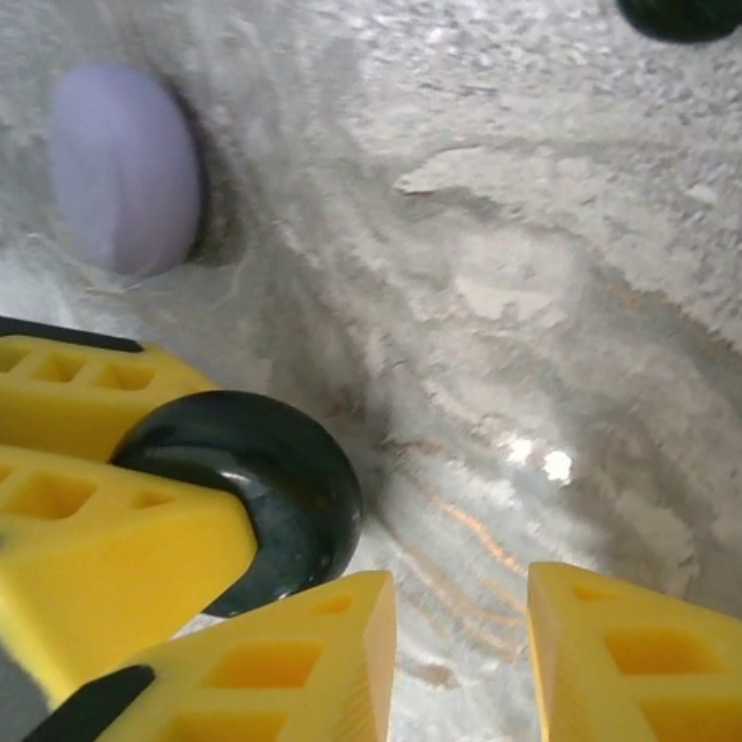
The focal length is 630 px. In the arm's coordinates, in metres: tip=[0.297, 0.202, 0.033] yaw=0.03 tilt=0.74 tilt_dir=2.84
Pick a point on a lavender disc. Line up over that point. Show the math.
Lavender disc: at (127, 164)
Going straight down, the gripper lands at: (530, 545)
Offset right in the picture ~ -0.090 m
Offset up in the picture ~ 0.066 m
Picture right, in the arm's axes = (cos(yaw), sin(yaw)) = (cos(0.03), sin(0.03)) = (1.000, 0.030)
Picture up, in the arm's axes = (-sin(yaw), cos(yaw)) = (-0.030, 1.000)
Move = offset right * picture right + offset up * picture up = -0.090 * (1.000, 0.030) + 0.066 * (-0.030, 1.000) = (-0.092, 0.063) m
Goal = tip + move = (0.297, 0.202) + (-0.092, 0.063) = (0.205, 0.265) m
Distance to move = sqrt((-0.092)**2 + 0.063**2) = 0.112 m
Lined up before moving (within 0.02 m)? 0.112 >= 0.02, so no
